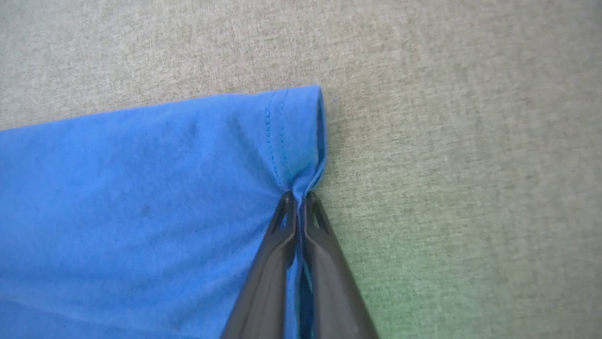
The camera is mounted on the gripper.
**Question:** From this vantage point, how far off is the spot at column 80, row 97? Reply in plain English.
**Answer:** Looks like 11.8 cm.

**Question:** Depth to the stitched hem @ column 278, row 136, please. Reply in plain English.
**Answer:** Depth: 9.1 cm.

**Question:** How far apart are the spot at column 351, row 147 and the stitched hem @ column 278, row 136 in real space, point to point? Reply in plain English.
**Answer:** It's about 3.2 cm.

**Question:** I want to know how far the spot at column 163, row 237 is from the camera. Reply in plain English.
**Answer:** Close to 10.1 cm.

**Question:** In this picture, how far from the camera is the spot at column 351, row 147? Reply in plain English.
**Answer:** The spot at column 351, row 147 sits about 9.9 cm away.

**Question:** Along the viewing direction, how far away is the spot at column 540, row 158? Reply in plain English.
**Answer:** 9.2 cm or so.

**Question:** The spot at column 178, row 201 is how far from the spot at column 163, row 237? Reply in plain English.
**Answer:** Roughly 1.7 cm.

